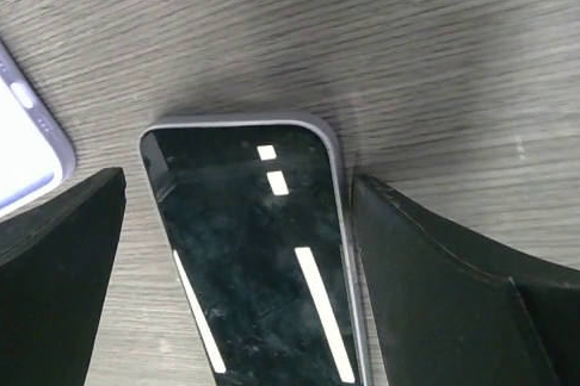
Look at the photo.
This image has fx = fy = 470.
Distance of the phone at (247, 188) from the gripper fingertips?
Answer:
0.8 centimetres
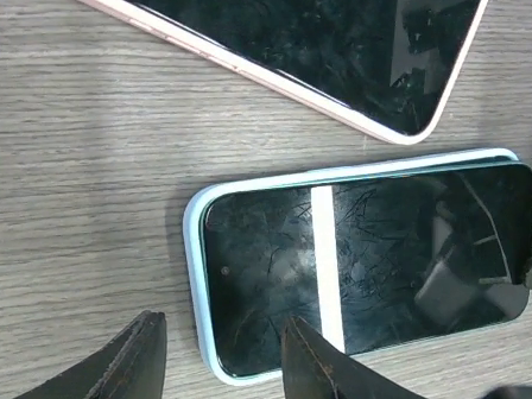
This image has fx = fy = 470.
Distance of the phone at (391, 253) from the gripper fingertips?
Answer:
8.1 centimetres
